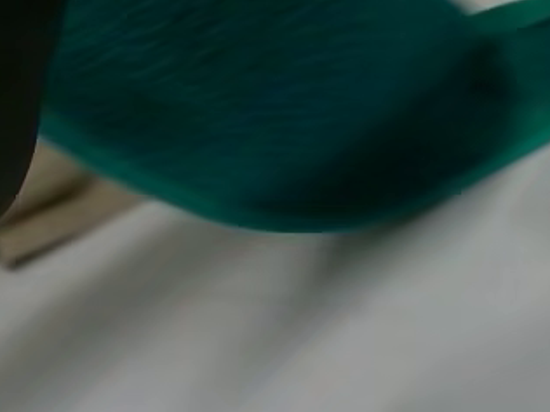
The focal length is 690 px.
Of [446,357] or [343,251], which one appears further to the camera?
[343,251]

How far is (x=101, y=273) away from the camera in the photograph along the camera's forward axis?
369 mm

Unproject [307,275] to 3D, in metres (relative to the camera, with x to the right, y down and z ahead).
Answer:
(0.013, 0.027, 0.269)

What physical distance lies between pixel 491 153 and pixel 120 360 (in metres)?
0.170

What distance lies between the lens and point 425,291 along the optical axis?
0.731 ft

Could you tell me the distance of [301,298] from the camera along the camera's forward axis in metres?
0.257

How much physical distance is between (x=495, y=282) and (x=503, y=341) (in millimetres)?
28

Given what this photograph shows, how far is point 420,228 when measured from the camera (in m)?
0.259

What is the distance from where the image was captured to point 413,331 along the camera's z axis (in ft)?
0.686

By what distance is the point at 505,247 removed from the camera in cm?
22.2

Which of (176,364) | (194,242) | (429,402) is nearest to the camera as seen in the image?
(429,402)

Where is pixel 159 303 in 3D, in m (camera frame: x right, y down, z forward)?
(-0.049, 0.042, 0.307)

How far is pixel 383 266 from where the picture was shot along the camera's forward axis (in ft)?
0.817

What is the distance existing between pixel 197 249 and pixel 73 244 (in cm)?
11.9

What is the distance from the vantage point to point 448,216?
25.6 cm

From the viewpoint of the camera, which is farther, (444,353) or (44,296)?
(44,296)

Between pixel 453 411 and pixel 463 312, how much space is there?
3.8 cm

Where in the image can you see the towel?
(282,98)
